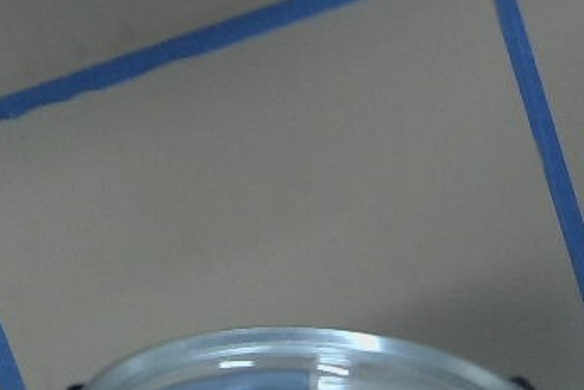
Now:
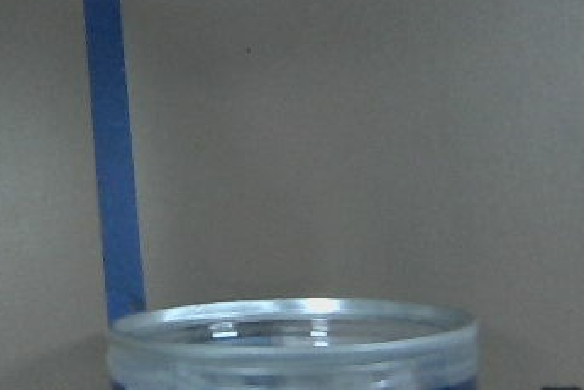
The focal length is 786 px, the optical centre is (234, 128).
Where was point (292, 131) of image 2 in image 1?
out of view
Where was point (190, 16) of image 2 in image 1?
out of view
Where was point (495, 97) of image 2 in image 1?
out of view
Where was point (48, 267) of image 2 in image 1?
out of view
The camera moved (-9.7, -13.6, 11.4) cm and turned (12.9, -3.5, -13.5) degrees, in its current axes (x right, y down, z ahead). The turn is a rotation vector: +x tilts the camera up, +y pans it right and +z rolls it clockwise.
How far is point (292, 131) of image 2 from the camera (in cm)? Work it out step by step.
Same point in image 1: out of view, so can't triangulate
Depth ≈ 20.8 cm
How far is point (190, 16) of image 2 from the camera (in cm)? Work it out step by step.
Same point in image 1: out of view, so can't triangulate
Depth ≈ 21.0 cm
